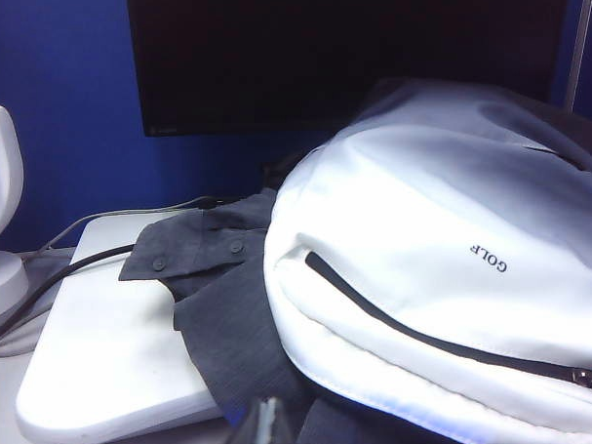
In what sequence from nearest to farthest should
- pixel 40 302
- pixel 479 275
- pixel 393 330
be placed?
pixel 393 330, pixel 479 275, pixel 40 302

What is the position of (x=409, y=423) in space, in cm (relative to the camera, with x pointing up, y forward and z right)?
(-10.1, 22.0, 5.7)

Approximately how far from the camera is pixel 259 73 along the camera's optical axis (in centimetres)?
56.9

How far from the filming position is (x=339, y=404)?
229 millimetres

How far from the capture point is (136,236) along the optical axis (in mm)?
577

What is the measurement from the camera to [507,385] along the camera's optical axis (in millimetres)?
229

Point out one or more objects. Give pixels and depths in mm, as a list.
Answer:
- white board (107,360): 336 mm
- garment (200,249): 354 mm

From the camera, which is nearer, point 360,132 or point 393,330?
point 393,330

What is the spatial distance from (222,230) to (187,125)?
25.7 cm

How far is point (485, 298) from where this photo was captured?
266 millimetres

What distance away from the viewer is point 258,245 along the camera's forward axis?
33.0 cm

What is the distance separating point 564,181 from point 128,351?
1.191ft

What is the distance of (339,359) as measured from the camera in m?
0.23

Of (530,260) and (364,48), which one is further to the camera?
(364,48)

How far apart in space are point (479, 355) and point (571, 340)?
0.06m

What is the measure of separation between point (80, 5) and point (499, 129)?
0.54 m

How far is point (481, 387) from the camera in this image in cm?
22.7

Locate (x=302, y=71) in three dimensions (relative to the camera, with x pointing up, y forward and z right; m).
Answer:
(0.197, 0.582, 0.009)
